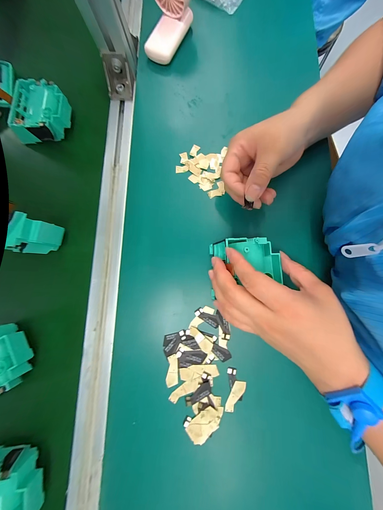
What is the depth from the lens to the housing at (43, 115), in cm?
28.0
